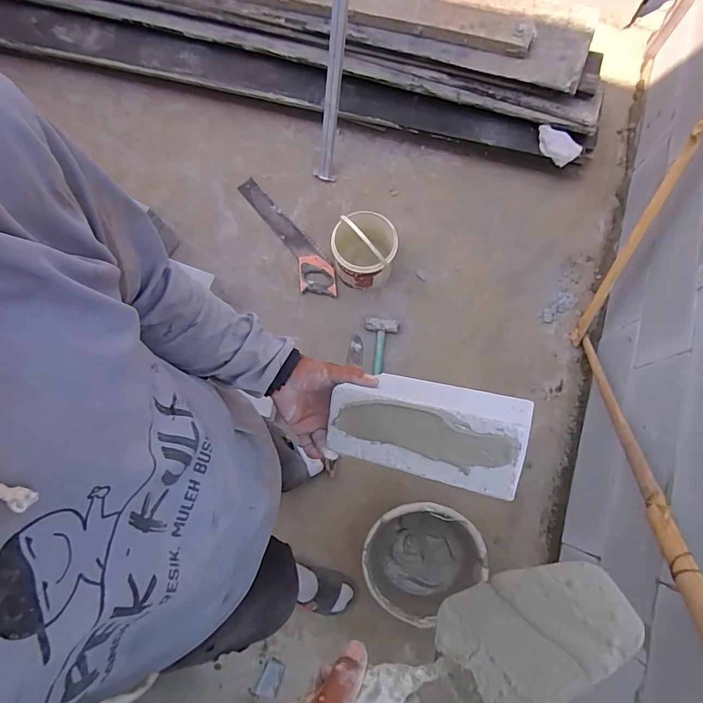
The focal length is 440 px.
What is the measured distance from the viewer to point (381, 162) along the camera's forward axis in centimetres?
152.7

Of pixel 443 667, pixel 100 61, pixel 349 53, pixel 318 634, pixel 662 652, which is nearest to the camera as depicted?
pixel 443 667

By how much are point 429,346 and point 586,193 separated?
813 mm

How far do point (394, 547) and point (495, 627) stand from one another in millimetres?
859

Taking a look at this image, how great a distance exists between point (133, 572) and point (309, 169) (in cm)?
150.0

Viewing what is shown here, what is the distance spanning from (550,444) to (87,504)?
1.30 meters

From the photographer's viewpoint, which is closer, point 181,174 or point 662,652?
point 662,652

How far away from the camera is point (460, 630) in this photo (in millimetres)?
364

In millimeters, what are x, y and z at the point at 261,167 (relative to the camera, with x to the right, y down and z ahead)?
(-314, -642, 1517)

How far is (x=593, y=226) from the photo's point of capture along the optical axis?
1.47 m

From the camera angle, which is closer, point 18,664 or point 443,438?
point 18,664

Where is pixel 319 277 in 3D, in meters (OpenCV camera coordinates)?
(-0.104, -0.243, 1.424)

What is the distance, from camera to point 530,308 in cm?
139.0

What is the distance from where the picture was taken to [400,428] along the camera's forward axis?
0.44 metres

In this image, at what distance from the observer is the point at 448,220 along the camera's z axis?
149.4cm

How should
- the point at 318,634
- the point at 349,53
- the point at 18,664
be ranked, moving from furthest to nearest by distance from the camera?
the point at 349,53
the point at 318,634
the point at 18,664

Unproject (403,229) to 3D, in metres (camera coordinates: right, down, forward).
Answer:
(0.176, -0.412, 1.476)

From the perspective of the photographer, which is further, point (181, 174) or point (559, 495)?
point (181, 174)

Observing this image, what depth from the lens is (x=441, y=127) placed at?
4.726 ft

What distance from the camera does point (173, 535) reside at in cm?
32.9

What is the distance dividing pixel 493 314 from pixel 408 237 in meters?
0.39

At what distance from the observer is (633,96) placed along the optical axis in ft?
5.11

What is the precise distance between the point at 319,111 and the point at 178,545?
5.023 feet
